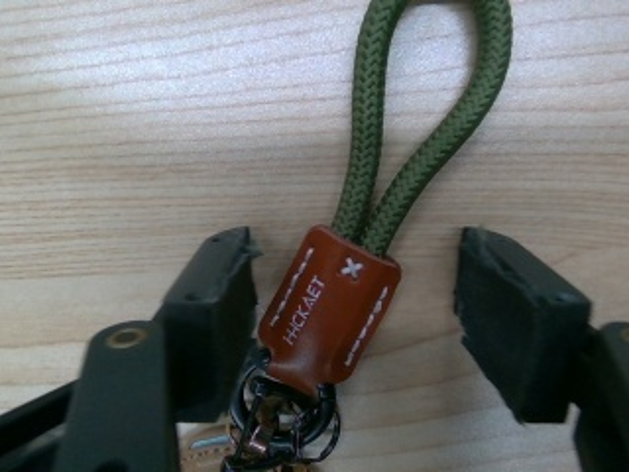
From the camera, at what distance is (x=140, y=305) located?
0.114m

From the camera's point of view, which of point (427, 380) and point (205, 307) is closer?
point (205, 307)

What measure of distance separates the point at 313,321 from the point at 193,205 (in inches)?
1.63

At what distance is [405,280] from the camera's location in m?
0.107

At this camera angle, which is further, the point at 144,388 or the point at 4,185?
the point at 4,185

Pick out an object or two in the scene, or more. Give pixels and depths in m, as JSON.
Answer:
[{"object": "keychain", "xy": [329, 303], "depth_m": 0.097}]

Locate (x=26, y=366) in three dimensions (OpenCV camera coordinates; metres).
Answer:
(-0.081, 0.037, 0.120)

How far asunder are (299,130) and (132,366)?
64 mm

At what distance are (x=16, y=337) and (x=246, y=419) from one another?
6.8 cm

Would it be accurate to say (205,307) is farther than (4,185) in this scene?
No

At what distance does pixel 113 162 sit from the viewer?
0.348 feet

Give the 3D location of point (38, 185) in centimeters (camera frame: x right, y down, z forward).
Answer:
(-7.0, -1.3, 10.9)

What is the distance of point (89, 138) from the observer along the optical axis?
0.346 feet

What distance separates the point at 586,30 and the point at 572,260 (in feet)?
0.172

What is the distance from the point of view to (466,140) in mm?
99

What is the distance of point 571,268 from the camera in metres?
0.103

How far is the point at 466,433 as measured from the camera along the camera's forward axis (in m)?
0.114

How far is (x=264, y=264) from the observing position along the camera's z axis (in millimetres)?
109
